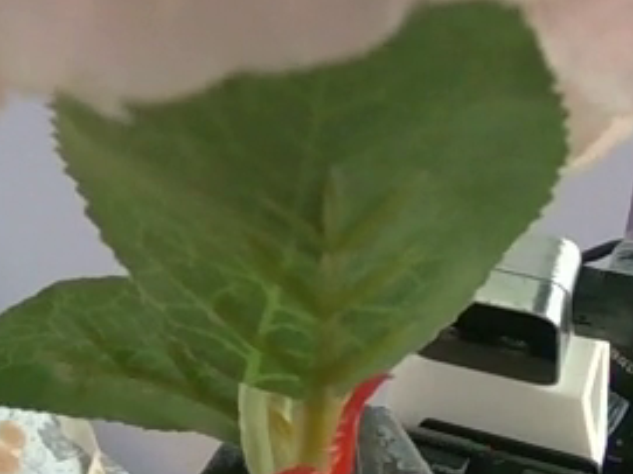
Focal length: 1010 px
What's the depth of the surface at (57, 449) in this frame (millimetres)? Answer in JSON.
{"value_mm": 865}

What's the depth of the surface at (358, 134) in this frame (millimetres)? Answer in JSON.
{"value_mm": 76}

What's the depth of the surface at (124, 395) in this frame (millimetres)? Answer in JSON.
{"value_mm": 105}

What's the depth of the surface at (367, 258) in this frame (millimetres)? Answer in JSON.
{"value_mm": 85}

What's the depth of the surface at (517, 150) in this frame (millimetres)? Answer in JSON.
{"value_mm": 79}

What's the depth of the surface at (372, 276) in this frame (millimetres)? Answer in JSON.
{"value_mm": 87}

